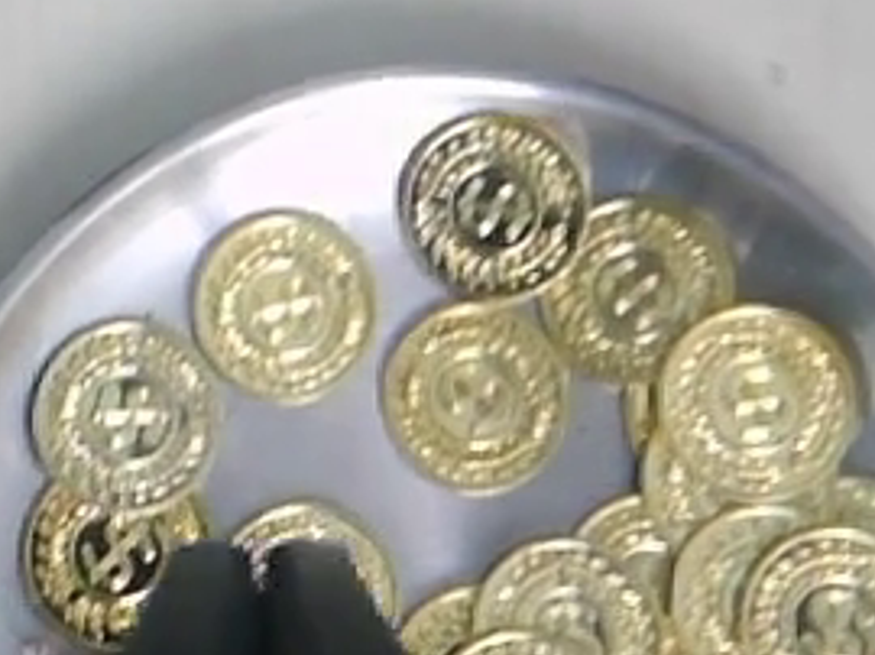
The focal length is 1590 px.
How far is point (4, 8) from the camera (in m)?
0.312
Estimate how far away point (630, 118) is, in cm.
29.6
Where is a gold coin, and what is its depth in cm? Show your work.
Pixel: (286, 293)
Opposite edges: (281, 212), (281, 400)
Size in the image = 400 − 212 = 188 px
Real size ≈ 3.5 cm
Depth = focal length × real size ÷ size in the image = 1590 × 3.5 ÷ 188 = 29.6 cm
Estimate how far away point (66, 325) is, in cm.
29.4
